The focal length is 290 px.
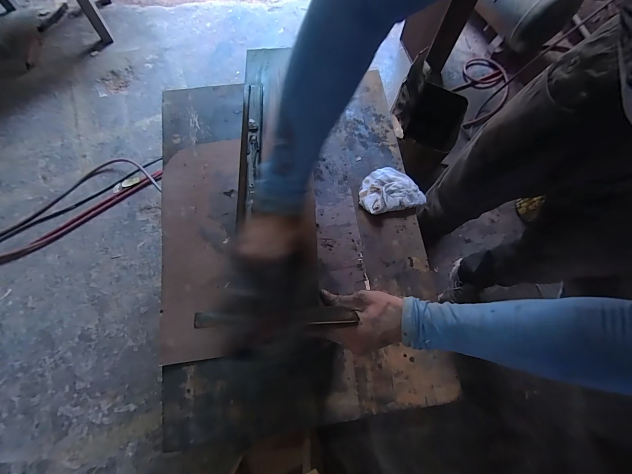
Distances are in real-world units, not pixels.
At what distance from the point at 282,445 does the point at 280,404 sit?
1.503ft

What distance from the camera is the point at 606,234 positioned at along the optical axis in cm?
47.5

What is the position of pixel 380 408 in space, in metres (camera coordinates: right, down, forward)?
(0.138, 0.366, 0.610)

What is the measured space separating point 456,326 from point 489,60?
1618 millimetres

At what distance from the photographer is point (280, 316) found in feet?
1.104

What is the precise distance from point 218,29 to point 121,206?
101.4 centimetres

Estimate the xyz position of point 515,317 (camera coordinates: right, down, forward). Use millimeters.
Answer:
(224, 90, 321)

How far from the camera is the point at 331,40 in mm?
285

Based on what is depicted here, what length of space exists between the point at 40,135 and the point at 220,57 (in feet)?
2.959

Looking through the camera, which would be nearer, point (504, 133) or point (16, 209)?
point (504, 133)

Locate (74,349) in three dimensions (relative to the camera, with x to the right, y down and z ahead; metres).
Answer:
(-0.880, 0.412, 1.043)

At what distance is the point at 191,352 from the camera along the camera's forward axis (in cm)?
62.8

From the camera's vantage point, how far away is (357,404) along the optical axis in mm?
613

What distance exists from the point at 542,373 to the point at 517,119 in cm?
42.2

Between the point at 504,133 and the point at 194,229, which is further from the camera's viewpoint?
the point at 194,229

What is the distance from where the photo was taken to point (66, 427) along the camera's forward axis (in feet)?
3.189

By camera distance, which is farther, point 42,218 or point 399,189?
point 42,218

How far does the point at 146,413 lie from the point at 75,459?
26.0 cm

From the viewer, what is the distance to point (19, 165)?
4.139ft

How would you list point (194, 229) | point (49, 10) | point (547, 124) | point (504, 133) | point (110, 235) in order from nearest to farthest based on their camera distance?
point (547, 124) < point (504, 133) < point (194, 229) < point (110, 235) < point (49, 10)

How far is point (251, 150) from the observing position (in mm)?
470

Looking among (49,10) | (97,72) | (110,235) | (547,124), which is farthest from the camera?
(49,10)

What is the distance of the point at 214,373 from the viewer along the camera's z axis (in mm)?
629
